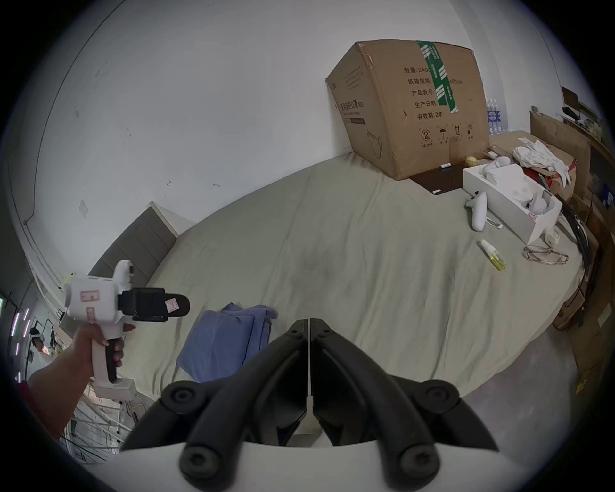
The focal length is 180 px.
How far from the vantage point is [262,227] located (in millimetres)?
674

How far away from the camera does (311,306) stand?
34.4 centimetres

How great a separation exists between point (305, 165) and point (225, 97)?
2.220ft

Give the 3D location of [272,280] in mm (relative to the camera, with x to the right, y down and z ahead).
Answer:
(-85, 84, 435)

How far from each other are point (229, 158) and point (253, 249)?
2.577 ft

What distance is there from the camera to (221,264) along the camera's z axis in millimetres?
595

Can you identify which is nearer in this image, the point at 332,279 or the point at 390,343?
the point at 390,343

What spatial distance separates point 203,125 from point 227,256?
0.898m

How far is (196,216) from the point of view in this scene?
1.232 meters

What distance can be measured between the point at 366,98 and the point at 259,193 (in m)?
0.782

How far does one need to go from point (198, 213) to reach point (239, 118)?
0.756 m

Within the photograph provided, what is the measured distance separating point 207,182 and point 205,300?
943 mm

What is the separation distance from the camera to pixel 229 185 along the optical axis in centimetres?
112.1

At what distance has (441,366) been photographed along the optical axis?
6.81 inches

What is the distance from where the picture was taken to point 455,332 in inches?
7.75

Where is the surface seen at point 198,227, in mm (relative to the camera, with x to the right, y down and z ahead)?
(-758, -128, 1117)

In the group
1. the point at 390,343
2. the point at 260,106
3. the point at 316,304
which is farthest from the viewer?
the point at 260,106

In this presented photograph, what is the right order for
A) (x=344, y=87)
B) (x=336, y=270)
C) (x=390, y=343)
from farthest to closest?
1. (x=344, y=87)
2. (x=336, y=270)
3. (x=390, y=343)

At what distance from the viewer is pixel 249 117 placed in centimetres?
86.8

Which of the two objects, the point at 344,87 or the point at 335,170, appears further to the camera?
the point at 335,170

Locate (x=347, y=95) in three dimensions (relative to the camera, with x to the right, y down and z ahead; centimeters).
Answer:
(18.1, -68.2, 62.6)

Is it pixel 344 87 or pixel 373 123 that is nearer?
pixel 373 123

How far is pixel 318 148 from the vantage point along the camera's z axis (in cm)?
103.1
